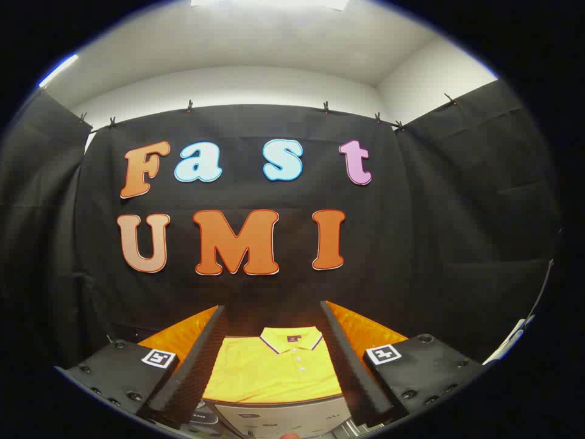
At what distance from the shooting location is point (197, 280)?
0.778 m

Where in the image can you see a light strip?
[269, 2]

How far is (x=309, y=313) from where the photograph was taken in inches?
34.37

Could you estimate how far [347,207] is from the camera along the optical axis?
966 millimetres

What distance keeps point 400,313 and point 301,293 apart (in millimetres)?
744

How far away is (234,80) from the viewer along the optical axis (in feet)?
3.347

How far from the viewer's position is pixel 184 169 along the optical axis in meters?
0.803

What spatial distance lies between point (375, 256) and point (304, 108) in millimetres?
1043

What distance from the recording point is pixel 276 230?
0.873m

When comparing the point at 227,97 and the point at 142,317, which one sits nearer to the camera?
the point at 142,317

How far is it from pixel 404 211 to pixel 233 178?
0.989m

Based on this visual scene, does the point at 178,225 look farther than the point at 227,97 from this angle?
No

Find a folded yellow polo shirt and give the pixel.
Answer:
[273, 369]

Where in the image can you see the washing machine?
(279, 418)

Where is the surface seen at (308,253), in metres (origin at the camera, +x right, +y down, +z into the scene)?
(0.073, 0.182, 0.896)

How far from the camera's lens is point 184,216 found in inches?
31.12

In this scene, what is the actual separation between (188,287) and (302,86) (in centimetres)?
166.0

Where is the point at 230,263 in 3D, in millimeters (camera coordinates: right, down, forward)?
(-269, 224, 814)

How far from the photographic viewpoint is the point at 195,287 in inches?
30.48
